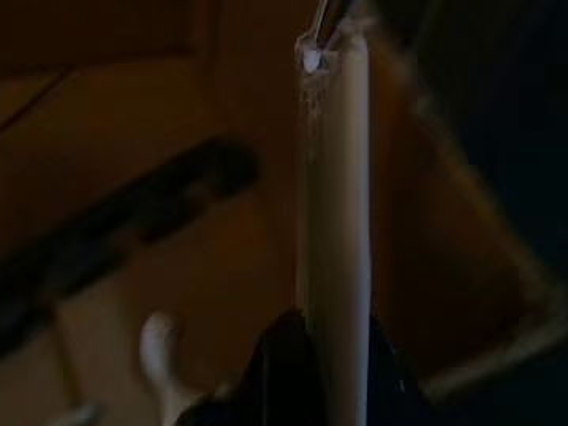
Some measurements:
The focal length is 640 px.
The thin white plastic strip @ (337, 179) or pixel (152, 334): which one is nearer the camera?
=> the thin white plastic strip @ (337, 179)
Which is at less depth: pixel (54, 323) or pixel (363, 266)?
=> pixel (363, 266)
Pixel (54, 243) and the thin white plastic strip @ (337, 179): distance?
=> 27.1 cm
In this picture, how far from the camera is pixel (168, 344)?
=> 31.4 cm
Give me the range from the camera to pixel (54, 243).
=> 31.4 cm
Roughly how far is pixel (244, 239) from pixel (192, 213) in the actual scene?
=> 3.3 cm
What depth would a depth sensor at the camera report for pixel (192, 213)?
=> 35.8 cm
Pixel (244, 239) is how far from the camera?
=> 35.8 cm
